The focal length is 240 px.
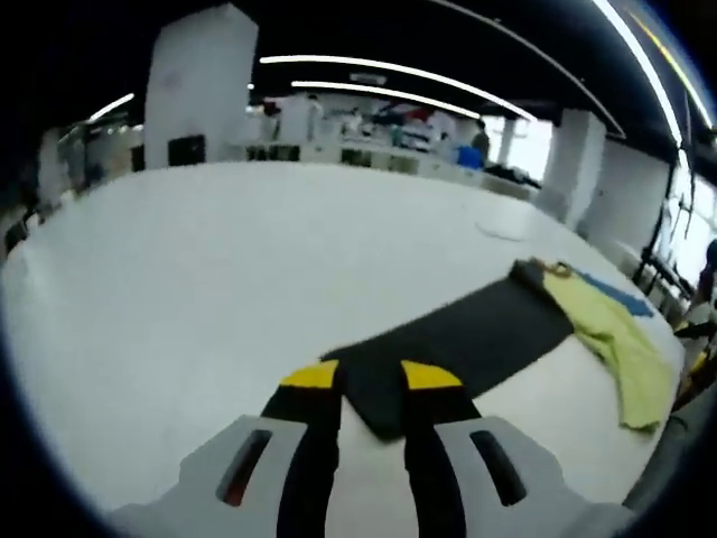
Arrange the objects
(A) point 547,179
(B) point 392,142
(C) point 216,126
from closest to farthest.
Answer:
(C) point 216,126
(A) point 547,179
(B) point 392,142

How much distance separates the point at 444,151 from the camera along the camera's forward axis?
8.916ft

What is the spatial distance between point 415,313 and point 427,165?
229.6 cm

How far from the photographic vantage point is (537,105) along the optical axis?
3262 millimetres

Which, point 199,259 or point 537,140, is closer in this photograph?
point 199,259

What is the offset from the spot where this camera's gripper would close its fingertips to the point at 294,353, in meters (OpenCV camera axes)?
(-0.057, 0.022, 0.051)

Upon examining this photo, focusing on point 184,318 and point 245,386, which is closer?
point 245,386

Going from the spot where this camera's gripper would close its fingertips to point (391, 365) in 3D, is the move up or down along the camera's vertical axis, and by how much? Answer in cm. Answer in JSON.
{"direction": "down", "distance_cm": 3.2}

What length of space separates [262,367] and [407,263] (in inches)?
8.97

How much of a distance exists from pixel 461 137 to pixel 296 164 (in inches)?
226.02

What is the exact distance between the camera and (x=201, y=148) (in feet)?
5.305

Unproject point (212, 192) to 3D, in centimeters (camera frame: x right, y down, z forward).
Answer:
(-39.7, -18.1, 49.4)

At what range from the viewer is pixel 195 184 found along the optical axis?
1.819ft

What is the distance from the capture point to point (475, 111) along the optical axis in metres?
4.772

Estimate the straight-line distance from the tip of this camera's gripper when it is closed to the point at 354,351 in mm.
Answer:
67

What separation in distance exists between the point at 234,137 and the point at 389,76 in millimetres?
4261

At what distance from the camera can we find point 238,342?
0.171 m

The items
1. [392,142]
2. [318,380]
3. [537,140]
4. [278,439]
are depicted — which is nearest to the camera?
[278,439]

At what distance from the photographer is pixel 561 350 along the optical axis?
20.6 centimetres

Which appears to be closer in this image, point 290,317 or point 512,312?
point 290,317

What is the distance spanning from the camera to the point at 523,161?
13.573 ft

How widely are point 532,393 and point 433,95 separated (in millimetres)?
6413

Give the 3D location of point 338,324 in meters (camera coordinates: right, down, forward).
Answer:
(-0.027, 0.056, 0.212)

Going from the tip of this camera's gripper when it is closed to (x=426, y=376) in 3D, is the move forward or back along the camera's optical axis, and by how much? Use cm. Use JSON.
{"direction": "back", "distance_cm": 2.9}

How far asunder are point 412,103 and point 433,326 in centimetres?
630.9

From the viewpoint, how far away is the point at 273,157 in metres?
2.291

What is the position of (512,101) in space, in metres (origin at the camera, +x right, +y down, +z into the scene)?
(3.222, -3.610, 3.665)
